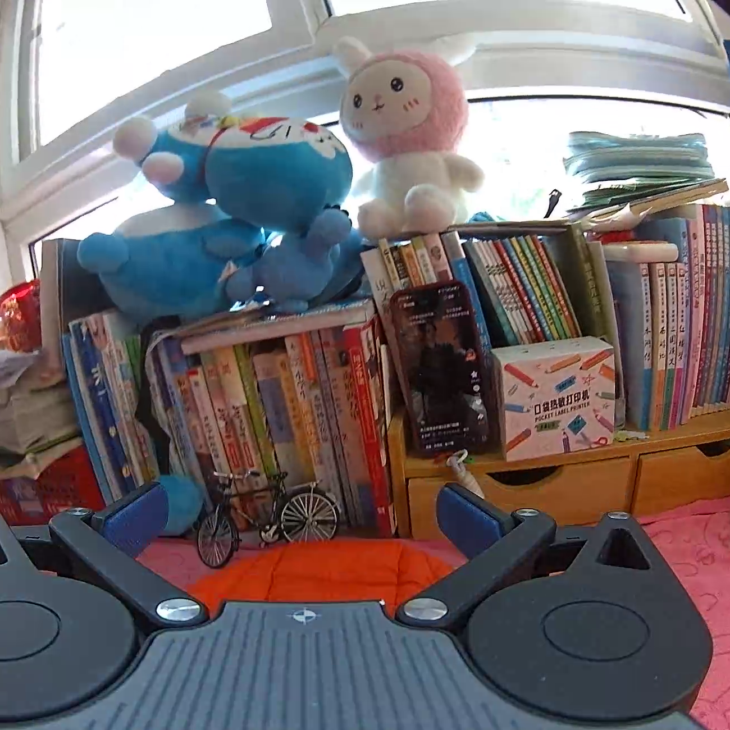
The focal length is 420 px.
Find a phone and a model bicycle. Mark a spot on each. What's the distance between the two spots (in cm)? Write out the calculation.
Phone: at (444, 368), depth: about 36.8 cm
Model bicycle: at (267, 517), depth: about 43.8 cm
Offset across the image: about 22.9 cm
Depth offset = 43.8 - 36.8 = 7.0 cm
Distance = sqrt(offset across the image^2 + depth offset^2) = sqrt(22.9^2 + 7.0^2) = 23.9 cm
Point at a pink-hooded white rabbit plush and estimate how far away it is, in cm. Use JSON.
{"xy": [402, 135], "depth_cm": 35.7}
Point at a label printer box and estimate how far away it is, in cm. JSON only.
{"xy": [556, 396], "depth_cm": 30.9}
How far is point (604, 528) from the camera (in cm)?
7.2
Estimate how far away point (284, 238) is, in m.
0.38
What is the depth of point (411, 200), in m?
0.35
